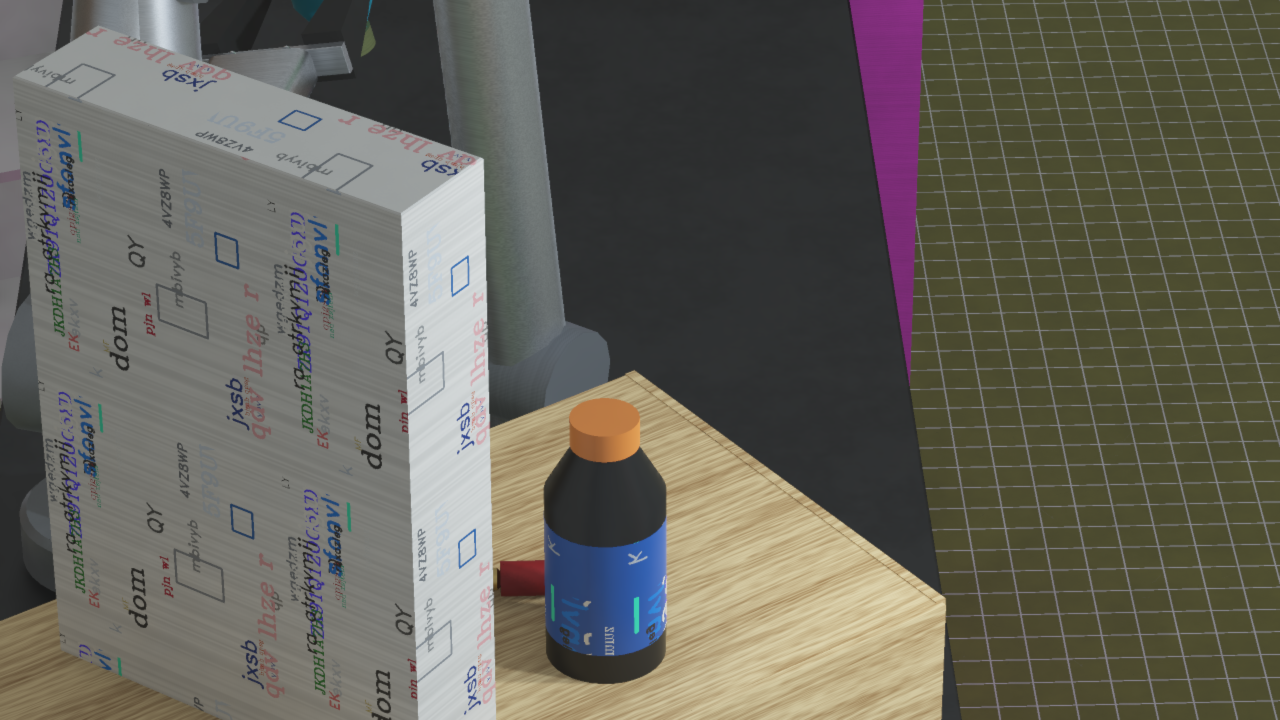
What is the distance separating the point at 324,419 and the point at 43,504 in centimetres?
76.1

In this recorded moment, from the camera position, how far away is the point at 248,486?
6.201 feet

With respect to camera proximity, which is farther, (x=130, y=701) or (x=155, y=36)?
(x=155, y=36)

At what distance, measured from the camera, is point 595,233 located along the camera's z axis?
289.3 centimetres

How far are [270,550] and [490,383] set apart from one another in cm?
63.9

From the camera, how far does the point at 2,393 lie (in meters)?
2.507

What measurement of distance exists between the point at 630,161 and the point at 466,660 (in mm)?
1089

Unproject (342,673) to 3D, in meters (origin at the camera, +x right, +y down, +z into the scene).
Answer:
(-0.123, 0.130, 1.909)

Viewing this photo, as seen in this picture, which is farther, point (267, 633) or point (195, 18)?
point (195, 18)

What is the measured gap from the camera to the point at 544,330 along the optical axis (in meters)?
2.514

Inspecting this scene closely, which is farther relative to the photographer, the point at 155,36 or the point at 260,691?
the point at 155,36

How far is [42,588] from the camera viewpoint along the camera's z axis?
2.566 m

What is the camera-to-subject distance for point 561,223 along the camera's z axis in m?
2.904

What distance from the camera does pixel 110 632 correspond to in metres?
1.986

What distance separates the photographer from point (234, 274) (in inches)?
72.30

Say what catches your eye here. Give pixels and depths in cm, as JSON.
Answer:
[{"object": "box", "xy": [259, 390], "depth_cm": 185.9}]

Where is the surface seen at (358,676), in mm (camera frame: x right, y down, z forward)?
(-116, 131, 1904)

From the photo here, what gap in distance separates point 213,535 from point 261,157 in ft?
0.631
